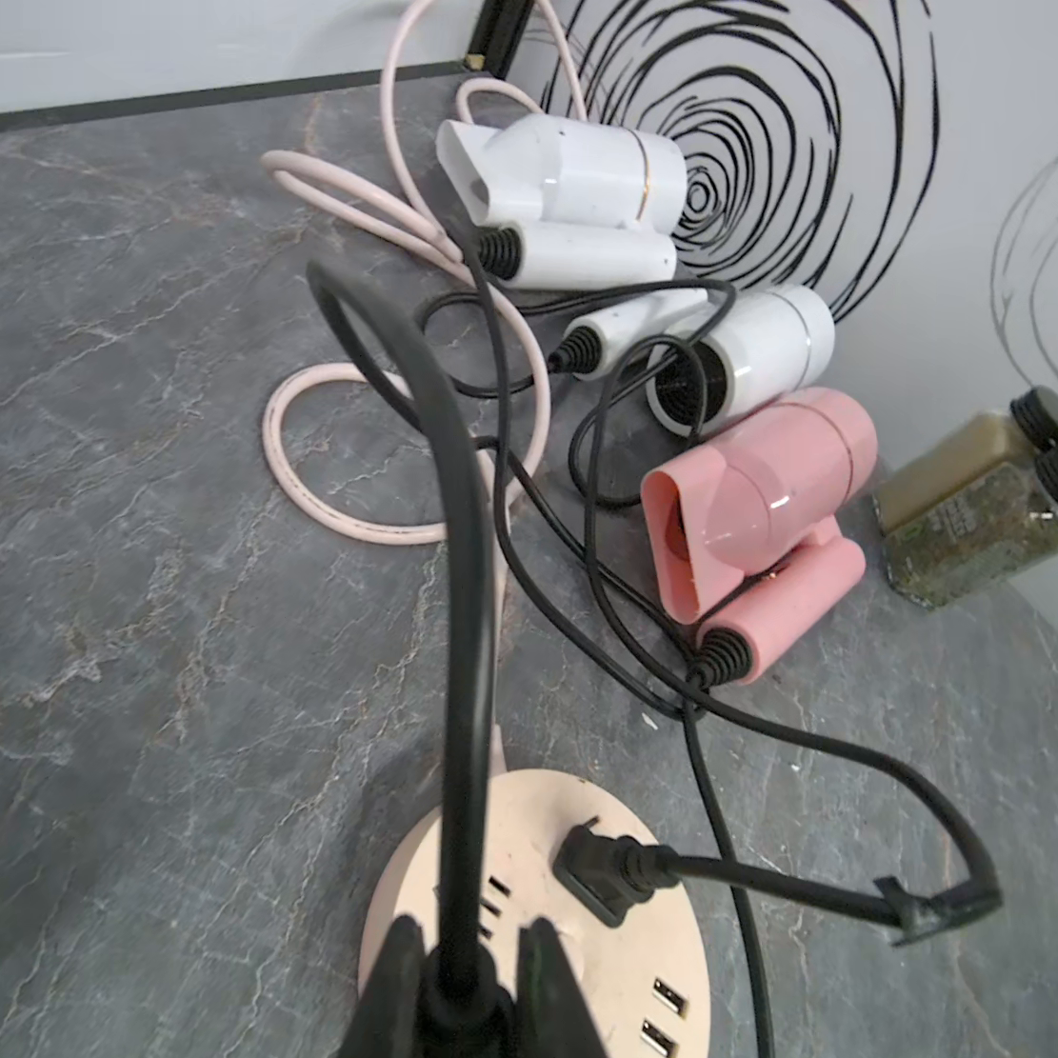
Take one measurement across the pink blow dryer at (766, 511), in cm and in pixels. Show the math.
Physical span: about 10.3 cm
Edge pixels: (722, 433), (824, 613)
Apparent span = sqrt((824 - 722)^2 + (613 - 433)^2) = 207 px
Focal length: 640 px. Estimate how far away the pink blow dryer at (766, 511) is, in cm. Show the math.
Distance = focal length * physical span / apparent span = 640 * 10.3 / 207 = 31.8 cm
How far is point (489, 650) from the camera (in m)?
0.073
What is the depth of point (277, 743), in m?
0.216
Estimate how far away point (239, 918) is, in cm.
18.9
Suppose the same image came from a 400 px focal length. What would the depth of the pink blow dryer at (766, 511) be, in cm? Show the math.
Distance = focal length * physical span / apparent span = 400 * 10.3 / 207 = 19.9 cm
